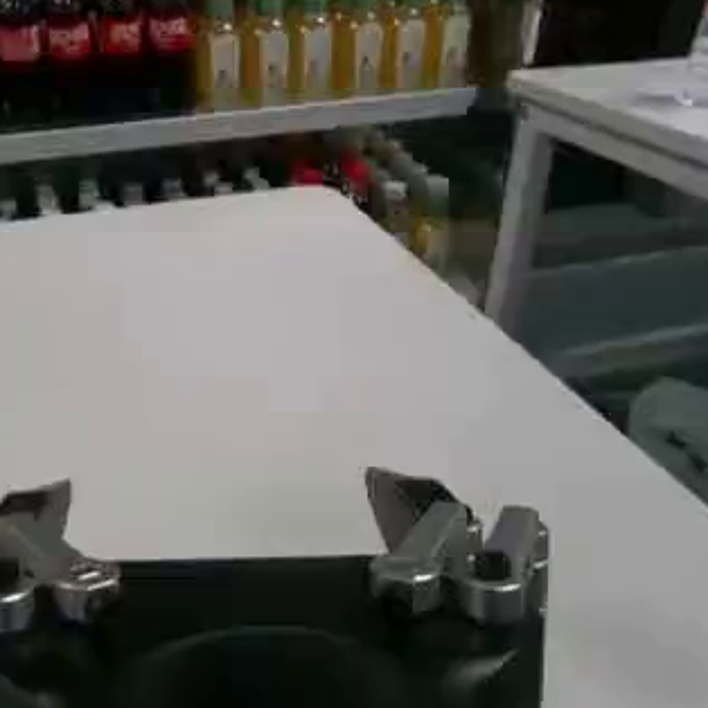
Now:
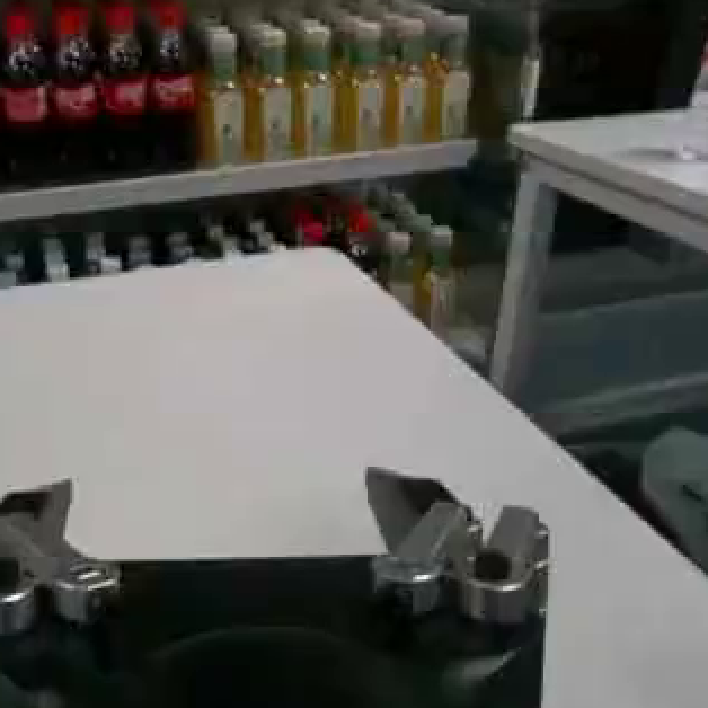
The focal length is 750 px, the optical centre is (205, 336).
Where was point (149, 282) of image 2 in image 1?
[147, 220]
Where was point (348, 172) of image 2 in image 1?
[344, 118]
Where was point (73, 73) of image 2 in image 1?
[67, 11]
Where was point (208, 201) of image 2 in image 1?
[205, 146]
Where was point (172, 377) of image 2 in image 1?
[171, 310]
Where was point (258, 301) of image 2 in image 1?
[256, 238]
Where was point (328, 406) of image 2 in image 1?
[325, 339]
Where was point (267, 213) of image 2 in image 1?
[262, 160]
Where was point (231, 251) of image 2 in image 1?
[225, 194]
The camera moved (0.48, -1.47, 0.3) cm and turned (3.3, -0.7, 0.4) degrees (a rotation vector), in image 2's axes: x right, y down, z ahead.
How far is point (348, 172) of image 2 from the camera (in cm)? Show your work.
Same point in image 1: (344, 118)
Lens distortion: small
Corrected for the turn = (344, 118) rotated by (-3.3, 0.7, -0.4) degrees = (350, 163)
Disparity in y = 163 - 172 = -9 px, too small to triangulate
Estimated depth ≈ 115.4 cm
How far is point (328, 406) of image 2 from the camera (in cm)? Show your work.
Same point in image 1: (325, 339)
Lens distortion: small
Corrected for the turn = (325, 339) rotated by (-3.3, 0.7, -0.4) degrees = (335, 381)
Disparity in y = 381 - 406 = -25 px
Pixels from centre = 381 - 336 = 45 px
Depth = (focal length * move down - pixels from centre * move ahead) / disparity = (750 * (-1.47) - 45 * 0.3) / (-25) = (-1102.5 - 13.5) / (-25) = -1116 / (-25) = 44.6 cm
